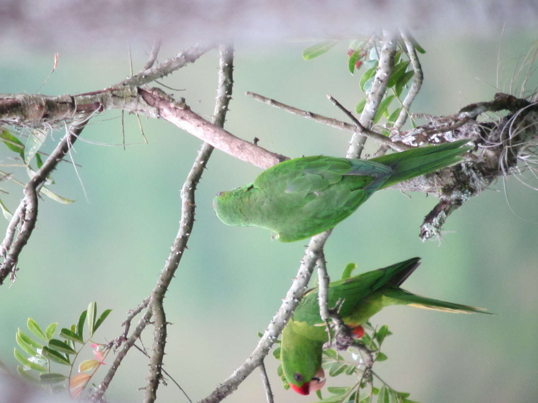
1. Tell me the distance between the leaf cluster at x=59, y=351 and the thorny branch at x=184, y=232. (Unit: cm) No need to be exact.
about 20 cm
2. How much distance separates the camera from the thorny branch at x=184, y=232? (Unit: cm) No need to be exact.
about 70 cm
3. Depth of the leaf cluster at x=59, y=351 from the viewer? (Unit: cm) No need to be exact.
about 66 cm
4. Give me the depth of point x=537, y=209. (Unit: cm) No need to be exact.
about 95 cm
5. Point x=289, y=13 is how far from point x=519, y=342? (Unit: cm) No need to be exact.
about 86 cm
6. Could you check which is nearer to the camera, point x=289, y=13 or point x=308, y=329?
point x=289, y=13
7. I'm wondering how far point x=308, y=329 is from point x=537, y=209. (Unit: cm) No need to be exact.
about 47 cm
